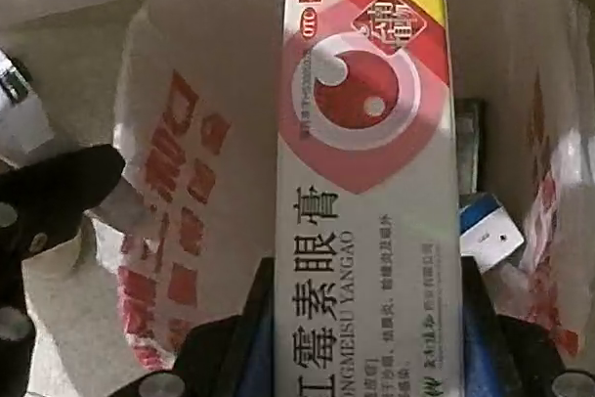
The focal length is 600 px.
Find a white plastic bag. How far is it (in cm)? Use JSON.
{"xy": [200, 61], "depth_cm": 34.2}
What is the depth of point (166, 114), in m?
0.32
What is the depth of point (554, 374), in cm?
7.9
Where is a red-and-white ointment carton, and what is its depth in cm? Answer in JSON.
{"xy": [368, 325], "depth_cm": 9.9}
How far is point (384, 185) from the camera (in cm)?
10.7
